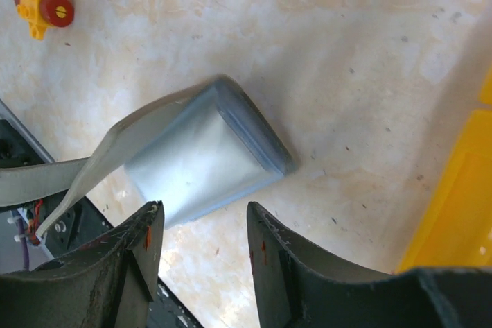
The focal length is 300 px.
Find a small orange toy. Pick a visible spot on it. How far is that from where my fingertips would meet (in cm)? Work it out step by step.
Where the fingertips would meet: pixel (202, 210), depth ≈ 14.9 cm
Small orange toy: pixel (56, 14), depth ≈ 27.1 cm
Forward = object depth - fingertip depth = 27.1 - 14.9 = 12.2 cm
Right of the fingertips ≈ -13.7 cm
Down from the fingertips ≈ -16.1 cm
Straight-line distance = √(forward² + right² + down²) = √(12.2² + (-13.7)² + (-16.1)²) = 24.4 cm
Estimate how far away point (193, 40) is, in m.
0.21
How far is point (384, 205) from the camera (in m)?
0.16
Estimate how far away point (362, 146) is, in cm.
16.1
